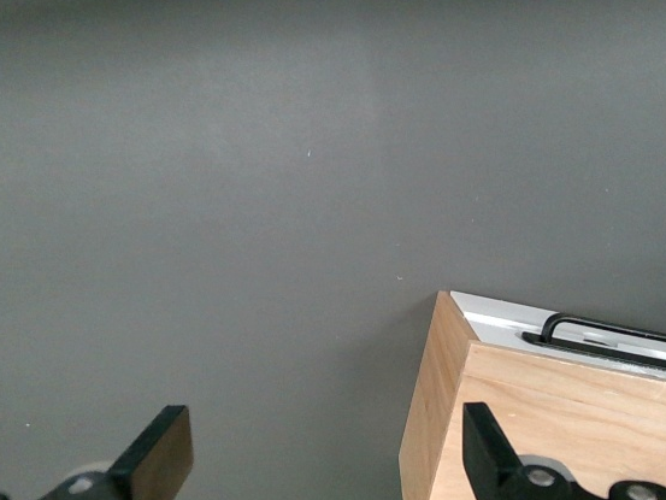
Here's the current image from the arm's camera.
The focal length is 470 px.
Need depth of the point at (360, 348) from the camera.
64.9 centimeters.

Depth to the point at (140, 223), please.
64.6 centimeters.

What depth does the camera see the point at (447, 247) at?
62.0 centimeters.

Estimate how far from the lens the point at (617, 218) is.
59.7 centimeters.

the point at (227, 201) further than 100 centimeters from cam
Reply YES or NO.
NO.

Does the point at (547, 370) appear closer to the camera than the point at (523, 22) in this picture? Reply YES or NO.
YES.

